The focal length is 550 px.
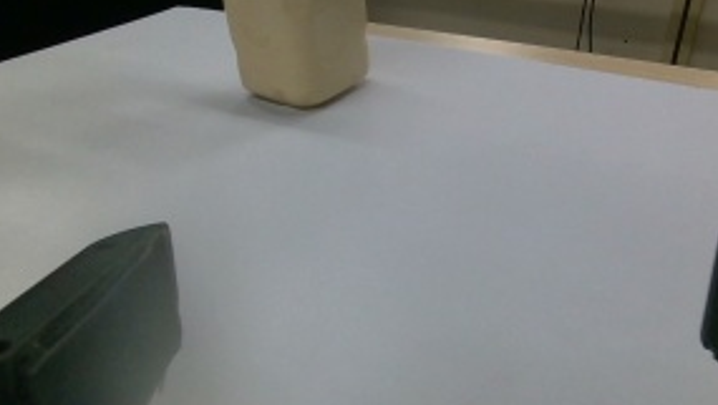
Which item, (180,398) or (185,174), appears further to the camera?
(185,174)

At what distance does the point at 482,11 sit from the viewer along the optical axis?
1.547m

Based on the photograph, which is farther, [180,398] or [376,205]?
[376,205]

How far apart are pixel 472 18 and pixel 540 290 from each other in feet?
4.896

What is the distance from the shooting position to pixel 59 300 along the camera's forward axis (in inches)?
2.71

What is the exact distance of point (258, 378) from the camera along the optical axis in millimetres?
201

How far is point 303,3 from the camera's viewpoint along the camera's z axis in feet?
1.171

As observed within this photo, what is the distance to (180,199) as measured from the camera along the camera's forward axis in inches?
12.19

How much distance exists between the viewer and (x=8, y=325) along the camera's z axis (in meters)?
0.064

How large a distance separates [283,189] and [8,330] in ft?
0.815

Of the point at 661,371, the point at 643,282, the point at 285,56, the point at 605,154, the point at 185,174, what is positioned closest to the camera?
the point at 661,371

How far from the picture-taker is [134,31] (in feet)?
2.037

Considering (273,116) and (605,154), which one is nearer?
(605,154)

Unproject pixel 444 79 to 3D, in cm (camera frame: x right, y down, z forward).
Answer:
(6.8, -9.7, 42.8)

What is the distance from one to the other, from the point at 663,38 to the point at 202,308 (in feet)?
4.735

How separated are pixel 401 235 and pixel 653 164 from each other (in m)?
0.154

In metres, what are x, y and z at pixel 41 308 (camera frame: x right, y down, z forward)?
(-0.038, 0.013, 0.067)

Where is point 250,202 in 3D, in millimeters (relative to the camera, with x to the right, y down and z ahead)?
(-58, 0, 302)

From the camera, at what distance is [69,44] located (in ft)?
1.960

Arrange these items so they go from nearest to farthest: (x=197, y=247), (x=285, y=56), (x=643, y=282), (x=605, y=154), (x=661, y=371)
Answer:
(x=661, y=371), (x=643, y=282), (x=197, y=247), (x=605, y=154), (x=285, y=56)

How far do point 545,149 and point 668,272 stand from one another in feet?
0.387

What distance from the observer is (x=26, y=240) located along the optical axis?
28.9cm

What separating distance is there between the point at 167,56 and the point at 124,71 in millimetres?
44
